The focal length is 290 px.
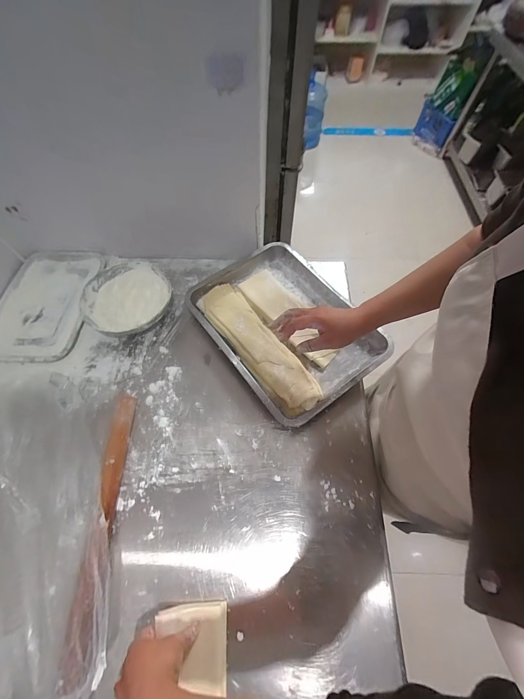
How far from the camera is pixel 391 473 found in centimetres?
47.9

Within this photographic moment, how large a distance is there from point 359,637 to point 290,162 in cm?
106.1

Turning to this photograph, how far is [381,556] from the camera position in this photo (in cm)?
45.5

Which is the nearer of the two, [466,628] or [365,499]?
[365,499]

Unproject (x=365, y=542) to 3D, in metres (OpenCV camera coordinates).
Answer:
(0.164, 0.305, 0.465)

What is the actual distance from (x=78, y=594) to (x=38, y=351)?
47.1cm

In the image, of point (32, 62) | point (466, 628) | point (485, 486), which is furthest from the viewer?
point (466, 628)

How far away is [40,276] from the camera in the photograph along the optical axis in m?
0.75

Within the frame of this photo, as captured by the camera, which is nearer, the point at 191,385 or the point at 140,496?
the point at 140,496

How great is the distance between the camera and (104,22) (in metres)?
0.31

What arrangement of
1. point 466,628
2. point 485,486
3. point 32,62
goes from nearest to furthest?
point 485,486 < point 32,62 < point 466,628

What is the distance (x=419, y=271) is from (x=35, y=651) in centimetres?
75.1

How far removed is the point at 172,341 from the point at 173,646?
0.49m

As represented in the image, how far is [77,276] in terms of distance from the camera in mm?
759

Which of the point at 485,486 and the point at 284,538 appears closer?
the point at 485,486

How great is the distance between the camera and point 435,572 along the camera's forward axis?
2.249 feet

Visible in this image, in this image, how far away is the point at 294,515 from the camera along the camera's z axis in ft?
1.59

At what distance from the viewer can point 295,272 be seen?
0.72 meters

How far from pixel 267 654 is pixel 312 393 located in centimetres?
38.2

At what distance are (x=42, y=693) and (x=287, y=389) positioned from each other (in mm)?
525

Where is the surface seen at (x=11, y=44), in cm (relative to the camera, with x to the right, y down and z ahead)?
(-34.0, -41.4, 39.9)

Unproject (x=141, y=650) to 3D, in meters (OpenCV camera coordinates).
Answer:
(-0.144, 0.360, 0.352)

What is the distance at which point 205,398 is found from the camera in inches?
23.01
